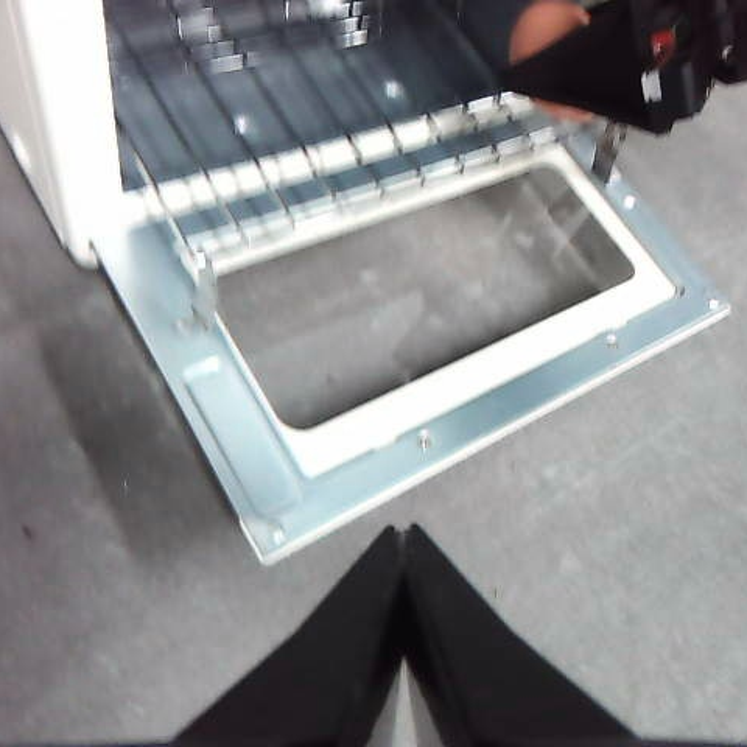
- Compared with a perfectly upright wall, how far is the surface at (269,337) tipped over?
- ~90 degrees
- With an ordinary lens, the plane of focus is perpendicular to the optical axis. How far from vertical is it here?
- ~60 degrees
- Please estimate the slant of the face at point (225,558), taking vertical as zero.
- ~90 degrees
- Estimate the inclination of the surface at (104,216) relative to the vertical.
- ~2 degrees
